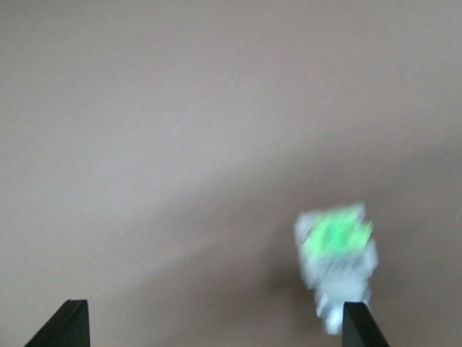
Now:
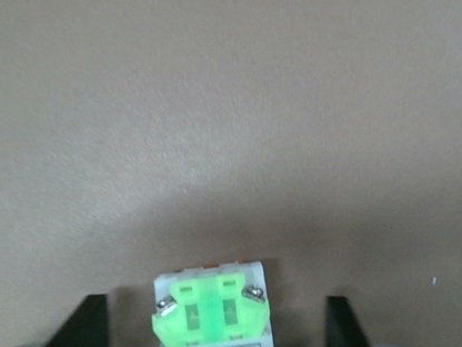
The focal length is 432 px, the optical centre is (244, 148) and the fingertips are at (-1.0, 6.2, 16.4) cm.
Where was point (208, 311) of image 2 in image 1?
[332, 236]
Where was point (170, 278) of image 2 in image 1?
[306, 219]
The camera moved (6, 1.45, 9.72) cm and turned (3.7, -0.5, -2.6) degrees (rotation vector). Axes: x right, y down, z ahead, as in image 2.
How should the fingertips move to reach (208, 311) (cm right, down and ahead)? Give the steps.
Match in image 1: (332, 236)
Lens distortion: small
Corrected for the turn = (332, 236) rotated by (-3.7, 0.5, 2.6) degrees = (333, 270)
Shift in x = 333 - 208 = 125 px
Pixels from centre = 333 - 244 = 89 px
Depth = (focal length · move right - pixels from centre · move ahead) / shift = (432 · 6 - 89 · 9.72) / 125 = (2592 - 865.08) / 125 = 1726.92 / 125 = 13.8 cm
Right of the camera = (x - centre x) · depth / focal length = (208 - 244) · 13.8 / 432 = -1.2 cm
Down from the camera = (y - centre y) · depth / focal length = (311 - 148) · 13.8 / 432 = 5.2 cm
Offset = (right, down, depth) - fingertips = (-1.2, 5.2, 13.8) - (-1.0, 6.2, 16.4) = (-0.2, -1.0, -2.6) cm
Between the fingers? maybe
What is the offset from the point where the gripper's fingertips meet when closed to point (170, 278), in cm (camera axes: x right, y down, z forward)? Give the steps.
Match in image 1: (306, 219)
Lens distortion: small
Corrected for the turn = (306, 219) rotated by (-3.7, 0.5, 2.6) degrees = (307, 251)
Shift in x = 307 - 170 = 137 px
Pixels from centre = 307 - 244 = 63 px
Depth = (focal length · move right - pixels from centre · move ahead) / shift = (432 · 6 - 63 · 9.72) / 137 = (2592 - 612.36) / 137 = 1979.64 / 137 = 14.4 cm
Right of the camera = (x - centre x) · depth / focal length = (170 - 244) · 14.4 / 432 = -2.5 cm
Down from the camera = (y - centre y) · depth / focal length = (278 - 148) · 14.4 / 432 = 4.3 cm
Offset = (right, down, depth) - fingertips = (-2.5, 4.3, 14.4) - (-1.0, 6.2, 16.4) = (-1.5, -1.9, -2.0) cm
Between the fingers? no
